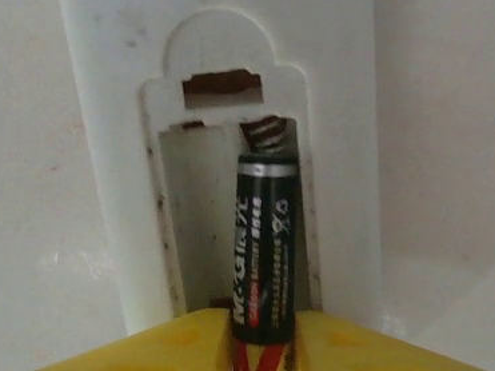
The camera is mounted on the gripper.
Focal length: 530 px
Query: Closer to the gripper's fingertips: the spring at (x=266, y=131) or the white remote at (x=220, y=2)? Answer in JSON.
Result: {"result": "spring"}
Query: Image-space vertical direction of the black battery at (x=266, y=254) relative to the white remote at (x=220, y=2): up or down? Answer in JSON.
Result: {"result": "down"}
